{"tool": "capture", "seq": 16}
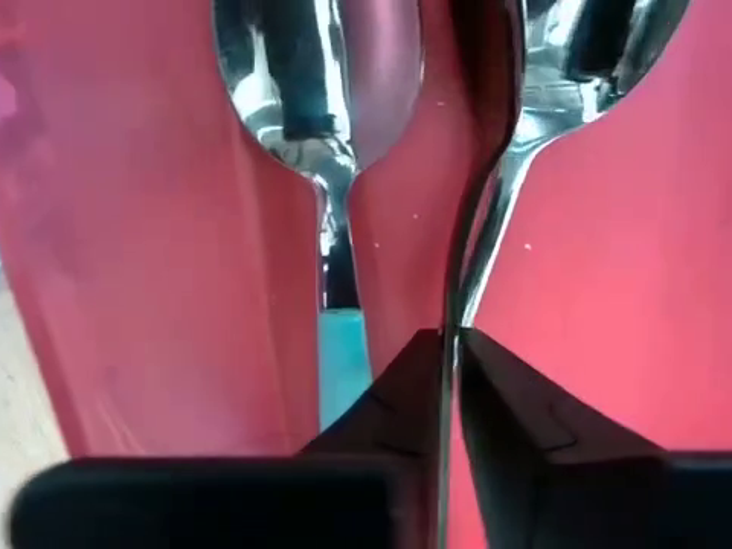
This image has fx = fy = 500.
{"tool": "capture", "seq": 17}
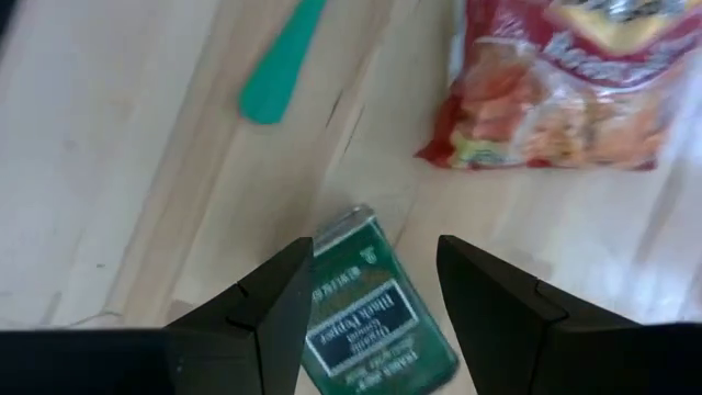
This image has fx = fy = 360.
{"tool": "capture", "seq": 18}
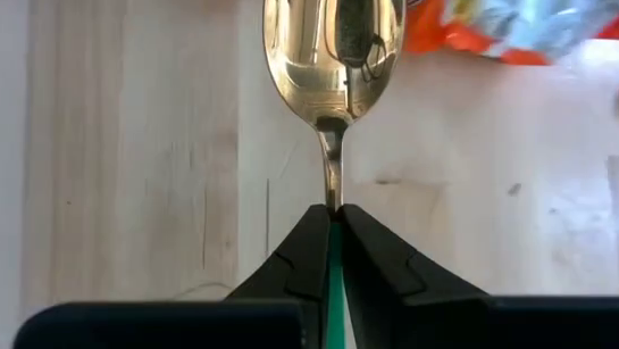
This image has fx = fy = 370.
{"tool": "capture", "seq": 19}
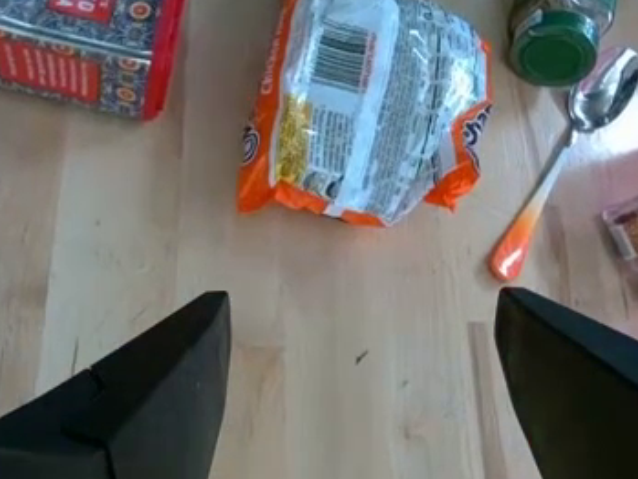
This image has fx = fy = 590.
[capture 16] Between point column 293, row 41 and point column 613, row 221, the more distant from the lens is point column 613, row 221.
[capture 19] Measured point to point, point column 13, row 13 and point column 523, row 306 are 19 cm apart.
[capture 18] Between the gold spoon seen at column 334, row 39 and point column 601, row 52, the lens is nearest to the gold spoon seen at column 334, row 39.
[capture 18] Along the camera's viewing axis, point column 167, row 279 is 13 cm out.
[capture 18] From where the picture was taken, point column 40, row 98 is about 13 cm away.
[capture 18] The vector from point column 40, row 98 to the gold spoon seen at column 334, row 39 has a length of 11 cm.
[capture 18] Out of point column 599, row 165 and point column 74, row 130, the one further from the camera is point column 599, row 165.
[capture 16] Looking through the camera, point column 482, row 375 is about 9 cm away.
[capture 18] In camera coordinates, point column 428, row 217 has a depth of 16 cm.
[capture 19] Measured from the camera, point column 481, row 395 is 27 cm away.
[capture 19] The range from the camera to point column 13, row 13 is 20 cm.
